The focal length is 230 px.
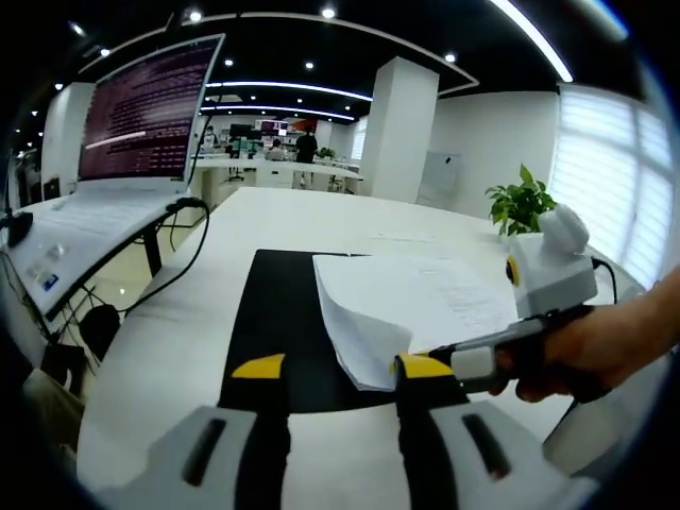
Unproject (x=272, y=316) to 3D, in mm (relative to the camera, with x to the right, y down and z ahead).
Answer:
(-87, 76, 262)

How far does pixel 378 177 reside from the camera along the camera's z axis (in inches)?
109.11

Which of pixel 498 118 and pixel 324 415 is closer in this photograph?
pixel 324 415

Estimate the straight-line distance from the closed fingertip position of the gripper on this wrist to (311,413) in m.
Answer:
0.09

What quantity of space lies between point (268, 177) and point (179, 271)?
2084mm

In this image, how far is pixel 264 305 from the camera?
0.28m

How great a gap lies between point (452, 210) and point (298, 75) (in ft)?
13.83

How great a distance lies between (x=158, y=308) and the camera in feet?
0.71

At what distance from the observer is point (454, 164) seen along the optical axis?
2.88 meters

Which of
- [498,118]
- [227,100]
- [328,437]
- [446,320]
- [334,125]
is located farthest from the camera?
[334,125]

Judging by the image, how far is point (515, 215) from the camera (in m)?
0.72

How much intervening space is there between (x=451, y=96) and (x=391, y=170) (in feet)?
7.23

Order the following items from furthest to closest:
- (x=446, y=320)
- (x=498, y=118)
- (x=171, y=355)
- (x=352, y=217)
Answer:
(x=498, y=118) → (x=352, y=217) → (x=446, y=320) → (x=171, y=355)

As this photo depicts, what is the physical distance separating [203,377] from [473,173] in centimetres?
346.9

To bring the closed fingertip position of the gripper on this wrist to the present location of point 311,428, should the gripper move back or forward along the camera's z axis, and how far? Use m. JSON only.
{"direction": "forward", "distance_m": 0.028}

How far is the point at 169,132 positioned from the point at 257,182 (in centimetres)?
213.0

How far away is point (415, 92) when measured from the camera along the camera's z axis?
232.5cm

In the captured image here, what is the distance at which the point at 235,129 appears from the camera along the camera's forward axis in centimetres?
437.7

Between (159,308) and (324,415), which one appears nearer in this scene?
(324,415)

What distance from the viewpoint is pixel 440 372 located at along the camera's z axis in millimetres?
81

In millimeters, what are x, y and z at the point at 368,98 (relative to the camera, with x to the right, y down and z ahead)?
(590, -3617, 4227)

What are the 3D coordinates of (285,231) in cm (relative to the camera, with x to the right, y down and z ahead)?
(-13.8, -5.8, 52.6)

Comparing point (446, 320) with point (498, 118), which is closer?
point (446, 320)

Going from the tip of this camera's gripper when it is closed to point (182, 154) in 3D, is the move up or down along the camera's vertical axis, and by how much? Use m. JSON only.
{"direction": "up", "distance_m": 0.189}

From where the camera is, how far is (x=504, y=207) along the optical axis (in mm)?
763

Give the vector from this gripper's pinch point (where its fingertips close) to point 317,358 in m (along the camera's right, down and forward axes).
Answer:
(-0.030, 0.050, 0.100)

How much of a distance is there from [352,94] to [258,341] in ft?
17.79
